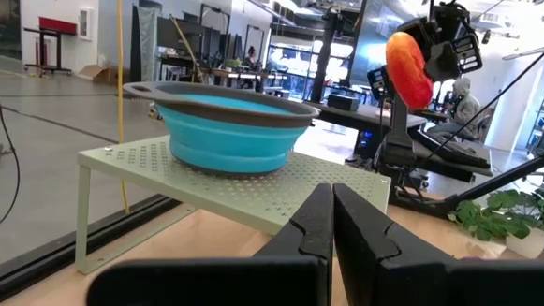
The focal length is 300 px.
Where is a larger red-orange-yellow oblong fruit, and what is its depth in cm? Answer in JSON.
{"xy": [413, 84], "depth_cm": 43.5}
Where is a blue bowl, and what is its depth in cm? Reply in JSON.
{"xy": [236, 127], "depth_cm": 28.7}
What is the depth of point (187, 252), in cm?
42.9
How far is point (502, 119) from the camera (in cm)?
462.5
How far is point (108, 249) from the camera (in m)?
0.403
